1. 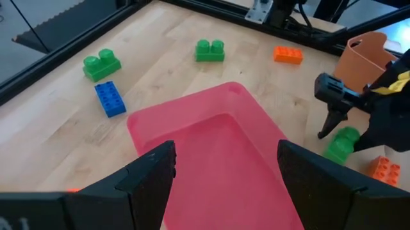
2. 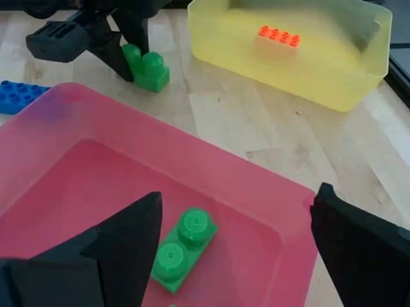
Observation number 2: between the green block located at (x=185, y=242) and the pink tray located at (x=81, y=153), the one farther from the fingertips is the pink tray.
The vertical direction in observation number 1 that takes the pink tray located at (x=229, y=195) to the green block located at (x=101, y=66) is up.
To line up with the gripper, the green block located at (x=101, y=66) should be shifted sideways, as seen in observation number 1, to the right.
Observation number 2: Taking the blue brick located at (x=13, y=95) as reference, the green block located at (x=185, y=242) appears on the right side in the photo.
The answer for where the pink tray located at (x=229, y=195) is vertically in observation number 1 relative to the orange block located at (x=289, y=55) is down.
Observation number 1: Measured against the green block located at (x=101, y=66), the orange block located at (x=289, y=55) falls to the right in the image.
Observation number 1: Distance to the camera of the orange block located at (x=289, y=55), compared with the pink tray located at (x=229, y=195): farther.
